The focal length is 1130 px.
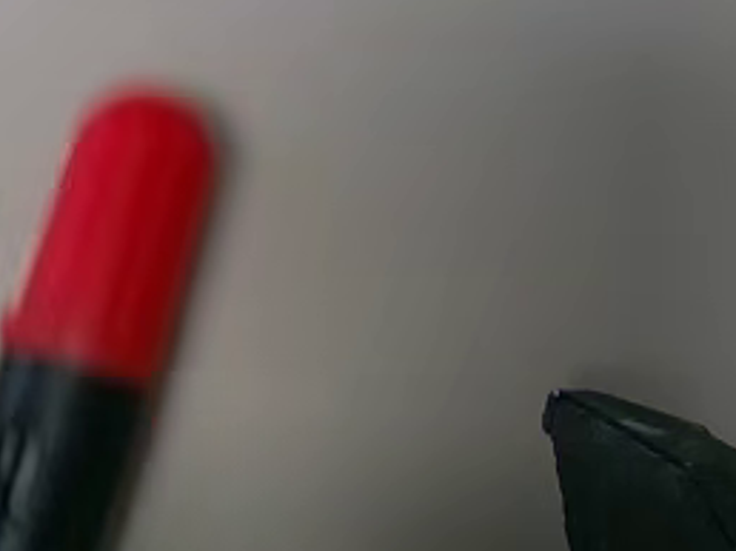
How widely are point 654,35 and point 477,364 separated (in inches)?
1.76

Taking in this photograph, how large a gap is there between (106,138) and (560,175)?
5.4 cm

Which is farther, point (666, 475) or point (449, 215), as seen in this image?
point (449, 215)

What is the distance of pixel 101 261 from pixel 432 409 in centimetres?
4.3

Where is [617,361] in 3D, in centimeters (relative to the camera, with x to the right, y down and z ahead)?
(2.9, 1.0, 14.0)

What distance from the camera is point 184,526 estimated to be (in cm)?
13.0

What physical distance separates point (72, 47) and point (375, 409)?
0.058 meters

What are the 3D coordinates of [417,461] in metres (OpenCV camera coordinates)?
(0.006, 0.022, 0.135)

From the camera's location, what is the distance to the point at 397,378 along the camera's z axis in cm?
13.6

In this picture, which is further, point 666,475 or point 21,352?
point 21,352

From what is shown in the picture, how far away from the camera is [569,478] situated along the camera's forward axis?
0.120 meters

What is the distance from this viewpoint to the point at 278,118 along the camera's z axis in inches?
5.53

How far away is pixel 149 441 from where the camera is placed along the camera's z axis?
0.433ft

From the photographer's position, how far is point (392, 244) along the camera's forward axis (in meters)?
0.139

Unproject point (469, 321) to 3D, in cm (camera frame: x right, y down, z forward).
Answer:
(1.2, 0.6, 13.8)

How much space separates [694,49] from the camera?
146 mm

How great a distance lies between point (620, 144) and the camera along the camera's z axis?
5.64 inches

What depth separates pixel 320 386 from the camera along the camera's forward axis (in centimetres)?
13.5

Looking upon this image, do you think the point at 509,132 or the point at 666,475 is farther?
the point at 509,132
